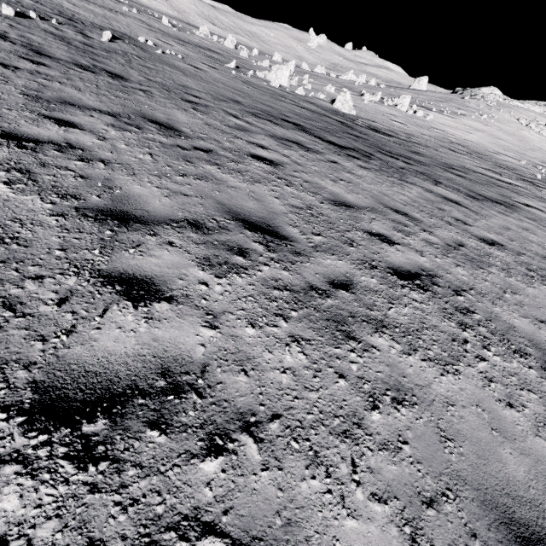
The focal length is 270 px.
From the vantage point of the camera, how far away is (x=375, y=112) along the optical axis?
25359mm

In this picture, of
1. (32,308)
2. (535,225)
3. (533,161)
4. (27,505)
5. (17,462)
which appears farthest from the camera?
(533,161)

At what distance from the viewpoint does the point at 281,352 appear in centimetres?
237

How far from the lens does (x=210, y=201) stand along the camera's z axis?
4031 millimetres

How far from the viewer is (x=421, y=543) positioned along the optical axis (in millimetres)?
1630

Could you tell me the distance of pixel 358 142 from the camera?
12.1 metres

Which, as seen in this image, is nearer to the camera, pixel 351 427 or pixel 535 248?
pixel 351 427

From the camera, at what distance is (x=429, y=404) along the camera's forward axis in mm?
2426

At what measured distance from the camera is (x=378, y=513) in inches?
66.3

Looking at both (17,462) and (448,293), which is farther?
(448,293)

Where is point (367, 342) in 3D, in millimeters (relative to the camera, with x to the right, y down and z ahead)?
(962, 710, 2787)

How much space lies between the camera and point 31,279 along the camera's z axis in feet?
7.18

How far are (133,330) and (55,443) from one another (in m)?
0.80

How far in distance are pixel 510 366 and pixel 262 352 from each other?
304 centimetres

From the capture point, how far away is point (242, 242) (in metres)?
3.48

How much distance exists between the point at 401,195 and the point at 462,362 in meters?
5.69

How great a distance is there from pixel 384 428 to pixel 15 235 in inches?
140

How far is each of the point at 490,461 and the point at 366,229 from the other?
3.66 meters

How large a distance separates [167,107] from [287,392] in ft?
26.0

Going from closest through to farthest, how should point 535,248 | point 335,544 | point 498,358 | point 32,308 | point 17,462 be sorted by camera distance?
point 17,462 < point 335,544 < point 32,308 < point 498,358 < point 535,248

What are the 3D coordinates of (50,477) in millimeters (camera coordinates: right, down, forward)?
(-1121, 1031, 1377)

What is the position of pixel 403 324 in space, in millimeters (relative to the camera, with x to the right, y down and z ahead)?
(1533, 604, 3195)

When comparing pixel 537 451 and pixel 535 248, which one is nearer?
pixel 537 451
